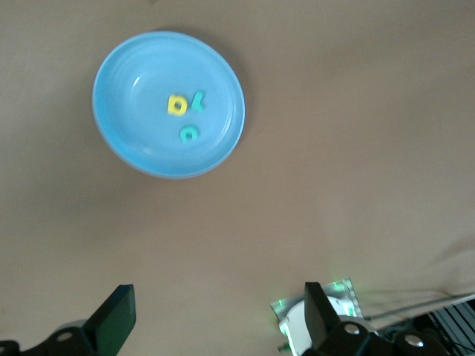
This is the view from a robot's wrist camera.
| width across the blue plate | 196 millimeters. |
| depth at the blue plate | 392 millimeters. |
